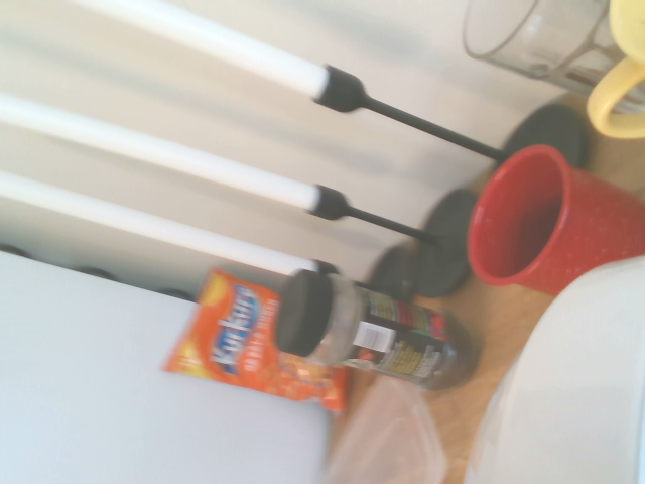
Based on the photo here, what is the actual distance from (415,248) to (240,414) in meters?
0.278

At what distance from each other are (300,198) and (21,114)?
0.235 meters

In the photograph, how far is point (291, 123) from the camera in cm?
56.4

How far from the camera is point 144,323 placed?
72.2 cm

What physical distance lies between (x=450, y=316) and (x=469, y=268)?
61mm

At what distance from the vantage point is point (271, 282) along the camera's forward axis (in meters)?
0.758

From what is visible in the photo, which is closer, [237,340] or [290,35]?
[290,35]

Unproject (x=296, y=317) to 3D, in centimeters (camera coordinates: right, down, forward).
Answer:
(-2.0, 5.5, 42.3)

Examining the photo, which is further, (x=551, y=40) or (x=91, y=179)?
(x=91, y=179)

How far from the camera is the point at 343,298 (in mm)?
428

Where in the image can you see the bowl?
(565, 383)

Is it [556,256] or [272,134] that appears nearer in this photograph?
[556,256]

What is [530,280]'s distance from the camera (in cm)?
35.2

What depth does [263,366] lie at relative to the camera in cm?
68.7

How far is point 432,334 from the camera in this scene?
45.1 centimetres

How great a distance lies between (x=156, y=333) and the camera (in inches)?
28.32

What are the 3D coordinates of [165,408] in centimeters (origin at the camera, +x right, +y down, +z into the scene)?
(-17.3, 18.6, 66.9)

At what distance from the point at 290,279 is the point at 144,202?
0.966ft
